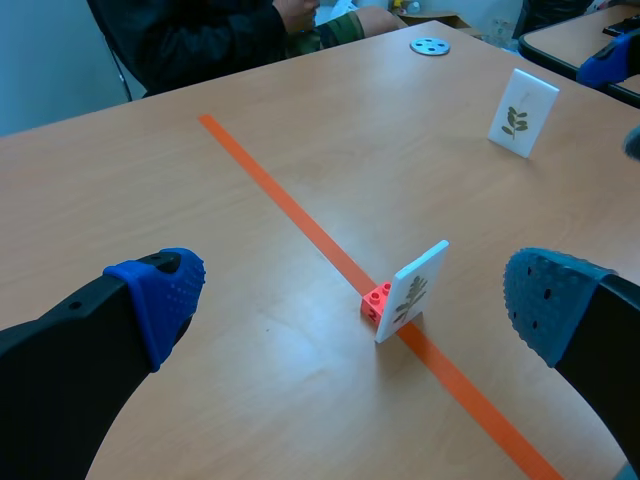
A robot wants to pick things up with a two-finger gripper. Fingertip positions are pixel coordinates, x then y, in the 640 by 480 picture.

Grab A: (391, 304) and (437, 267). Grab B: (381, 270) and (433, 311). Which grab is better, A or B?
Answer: B

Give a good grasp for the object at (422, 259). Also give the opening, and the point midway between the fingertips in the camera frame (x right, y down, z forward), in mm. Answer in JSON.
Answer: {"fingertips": [[379, 313], [447, 260]], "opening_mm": 81, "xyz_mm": [73, 29, 312]}

